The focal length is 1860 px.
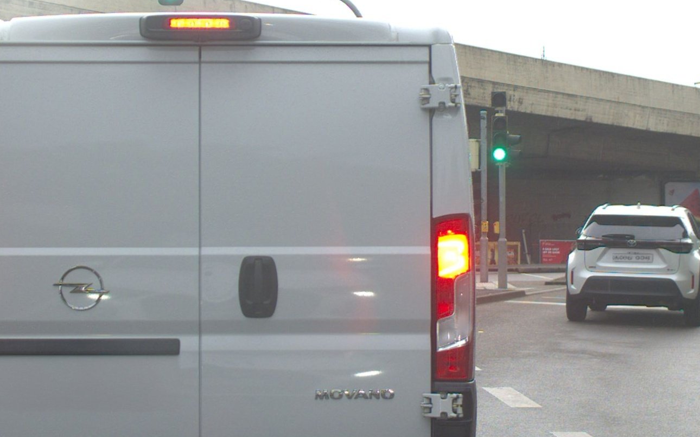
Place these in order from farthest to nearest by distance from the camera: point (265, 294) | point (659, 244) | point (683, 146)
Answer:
point (683, 146), point (659, 244), point (265, 294)

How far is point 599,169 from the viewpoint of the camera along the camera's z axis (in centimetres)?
7240

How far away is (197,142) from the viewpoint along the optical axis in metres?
6.70

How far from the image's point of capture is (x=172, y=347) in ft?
22.0

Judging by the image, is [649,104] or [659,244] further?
[649,104]

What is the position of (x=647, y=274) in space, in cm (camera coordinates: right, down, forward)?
(376, 71, 2362)

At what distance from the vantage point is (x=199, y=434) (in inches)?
264

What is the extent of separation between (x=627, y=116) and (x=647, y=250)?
126 ft

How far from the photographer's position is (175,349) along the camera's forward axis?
6.69 m

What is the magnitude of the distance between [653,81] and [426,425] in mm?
57408

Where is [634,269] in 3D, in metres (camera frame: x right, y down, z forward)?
(3.61, 0.64, 23.72)

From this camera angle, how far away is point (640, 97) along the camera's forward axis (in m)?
62.2

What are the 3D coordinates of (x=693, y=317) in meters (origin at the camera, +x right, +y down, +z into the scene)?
(4.66, 1.35, 25.34)

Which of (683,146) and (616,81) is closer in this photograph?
(616,81)

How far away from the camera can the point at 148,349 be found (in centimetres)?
665

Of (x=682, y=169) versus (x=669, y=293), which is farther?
(x=682, y=169)

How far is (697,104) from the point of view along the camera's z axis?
65362 millimetres

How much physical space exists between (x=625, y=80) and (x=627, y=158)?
19.8 ft

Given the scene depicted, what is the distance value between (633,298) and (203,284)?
17.7m

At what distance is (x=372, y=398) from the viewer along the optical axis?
667 centimetres

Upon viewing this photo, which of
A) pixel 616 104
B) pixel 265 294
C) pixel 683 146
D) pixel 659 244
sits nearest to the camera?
pixel 265 294

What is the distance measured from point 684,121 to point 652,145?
11.6 ft

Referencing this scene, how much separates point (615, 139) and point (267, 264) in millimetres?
60361
